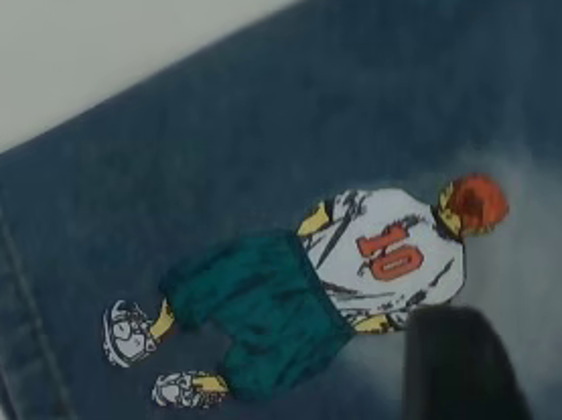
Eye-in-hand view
> What depth does the camera see the printed leg seen at [370, 270] at, in cm? No need to be exact. Not visible? Then just say "n/a".
About 49 centimeters.
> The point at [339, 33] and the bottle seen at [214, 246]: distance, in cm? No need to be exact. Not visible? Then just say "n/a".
n/a
